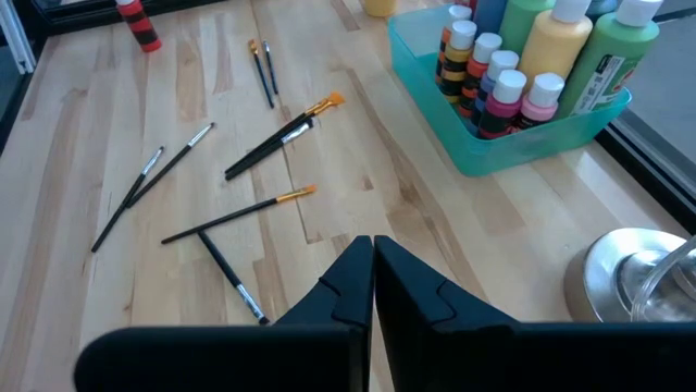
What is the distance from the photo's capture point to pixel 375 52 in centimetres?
54.3

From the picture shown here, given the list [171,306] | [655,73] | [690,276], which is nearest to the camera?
[690,276]

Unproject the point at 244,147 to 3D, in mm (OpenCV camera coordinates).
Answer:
(-126, -59, 443)

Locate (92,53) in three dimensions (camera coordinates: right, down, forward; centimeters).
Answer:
(-43.0, -24.0, 59.5)

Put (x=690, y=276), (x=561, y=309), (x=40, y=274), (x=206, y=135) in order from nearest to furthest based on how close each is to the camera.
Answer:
(x=690, y=276) < (x=561, y=309) < (x=40, y=274) < (x=206, y=135)

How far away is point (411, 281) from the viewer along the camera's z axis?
0.075 meters

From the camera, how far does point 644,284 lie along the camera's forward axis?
26.5cm

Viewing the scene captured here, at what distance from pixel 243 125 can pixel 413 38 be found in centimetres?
26.9

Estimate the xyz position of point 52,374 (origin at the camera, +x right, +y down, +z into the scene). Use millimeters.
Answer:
(-251, 154, 300)

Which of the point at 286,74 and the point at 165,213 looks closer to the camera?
the point at 165,213

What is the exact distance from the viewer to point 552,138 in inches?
14.66

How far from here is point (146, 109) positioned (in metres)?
0.499

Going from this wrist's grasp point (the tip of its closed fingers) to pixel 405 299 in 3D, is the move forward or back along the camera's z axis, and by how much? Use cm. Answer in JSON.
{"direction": "back", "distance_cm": 3.6}

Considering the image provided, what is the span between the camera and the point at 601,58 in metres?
0.320

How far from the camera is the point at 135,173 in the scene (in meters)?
0.429

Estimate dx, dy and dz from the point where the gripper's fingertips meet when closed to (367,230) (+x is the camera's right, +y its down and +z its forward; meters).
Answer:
(0.012, 0.018, 0.253)

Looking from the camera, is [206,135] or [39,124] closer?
[206,135]

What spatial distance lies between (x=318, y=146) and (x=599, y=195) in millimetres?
317

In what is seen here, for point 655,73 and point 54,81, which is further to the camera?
point 655,73

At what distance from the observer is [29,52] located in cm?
58.1

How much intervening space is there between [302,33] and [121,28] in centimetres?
34.5

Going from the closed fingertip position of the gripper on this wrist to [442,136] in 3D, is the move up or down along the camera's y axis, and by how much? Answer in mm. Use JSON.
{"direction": "up", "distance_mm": 88}

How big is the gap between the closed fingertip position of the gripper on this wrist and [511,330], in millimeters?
72

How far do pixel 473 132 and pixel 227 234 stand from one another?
306 mm

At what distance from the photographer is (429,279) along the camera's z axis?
75 millimetres

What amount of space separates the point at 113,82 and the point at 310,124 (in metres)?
0.338

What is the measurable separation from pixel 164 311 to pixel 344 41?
459mm
